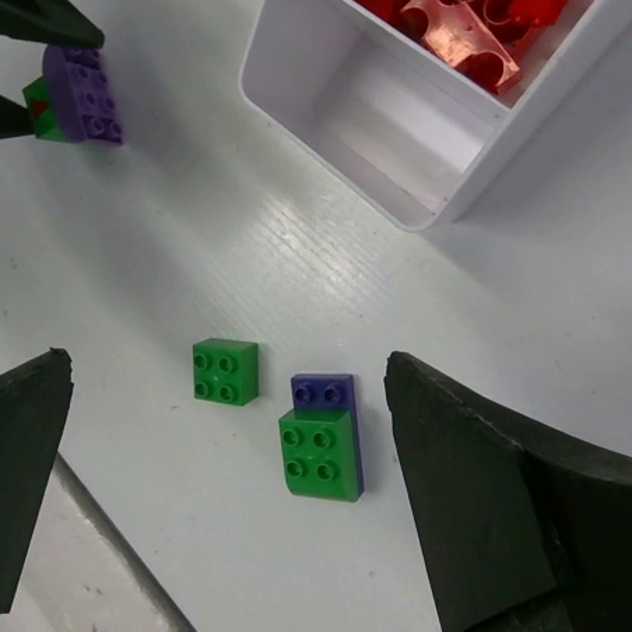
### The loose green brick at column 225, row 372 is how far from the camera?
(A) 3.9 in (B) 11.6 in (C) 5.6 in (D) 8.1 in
B

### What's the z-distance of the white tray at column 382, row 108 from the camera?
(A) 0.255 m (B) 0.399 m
A

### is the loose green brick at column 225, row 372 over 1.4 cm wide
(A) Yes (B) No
A

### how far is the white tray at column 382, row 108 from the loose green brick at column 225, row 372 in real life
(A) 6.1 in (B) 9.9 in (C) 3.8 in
A

